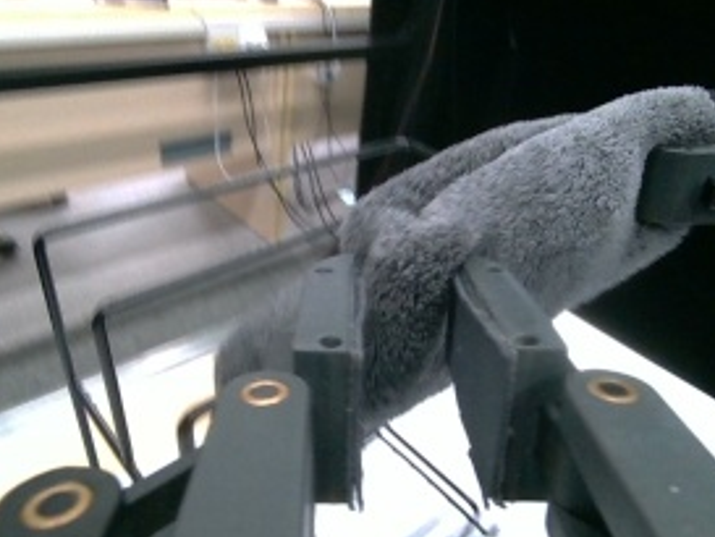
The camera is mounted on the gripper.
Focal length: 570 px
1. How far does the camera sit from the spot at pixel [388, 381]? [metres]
approximately 0.097 metres
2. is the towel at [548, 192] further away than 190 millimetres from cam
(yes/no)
no
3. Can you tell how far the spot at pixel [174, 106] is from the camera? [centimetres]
approximately 141.6 centimetres
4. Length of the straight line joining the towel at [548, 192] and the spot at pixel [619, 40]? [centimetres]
approximately 132.5 centimetres
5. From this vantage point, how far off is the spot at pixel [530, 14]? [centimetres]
approximately 139.6 centimetres
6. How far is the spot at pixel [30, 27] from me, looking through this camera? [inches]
approximately 42.9 inches
